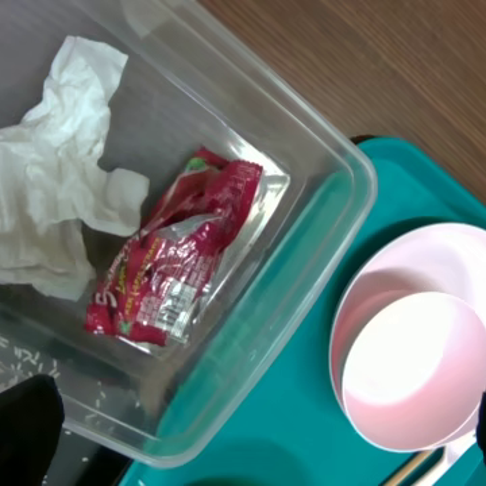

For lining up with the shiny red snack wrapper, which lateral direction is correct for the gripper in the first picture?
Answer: left
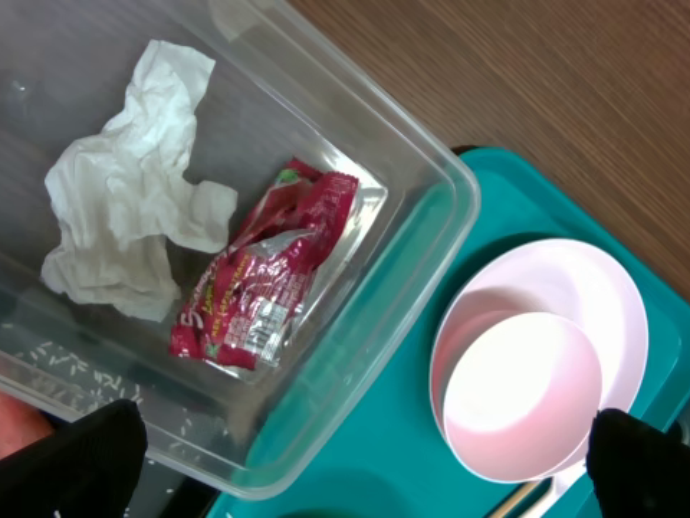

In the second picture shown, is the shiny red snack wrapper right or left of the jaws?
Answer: left
